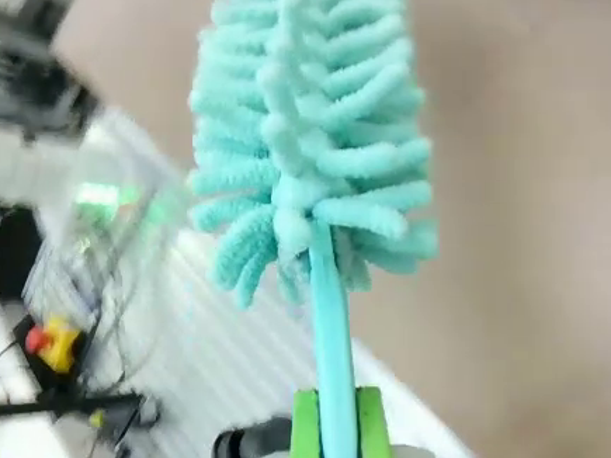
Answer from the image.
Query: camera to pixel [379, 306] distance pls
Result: The camera is separated from pixel [379, 306] by 437 mm.
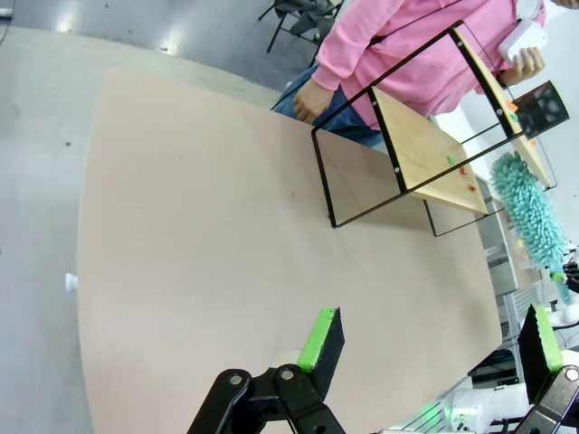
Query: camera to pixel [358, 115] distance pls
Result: The camera is separated from pixel [358, 115] by 774 mm.
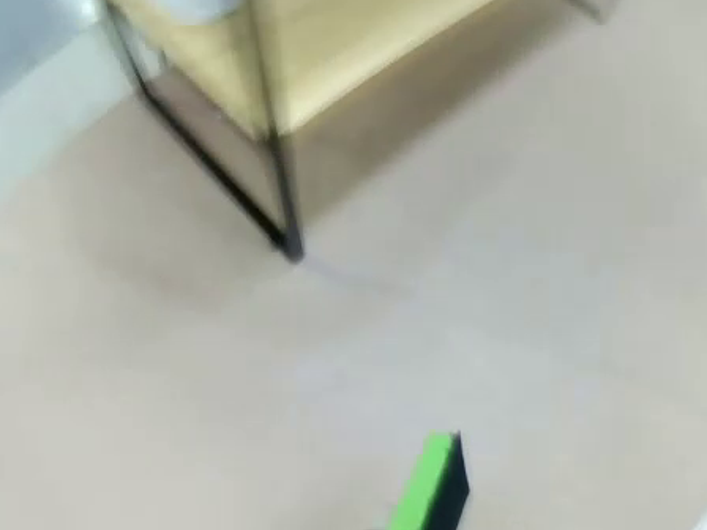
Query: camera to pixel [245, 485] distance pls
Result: The camera is separated from pixel [245, 485] by 366 mm.
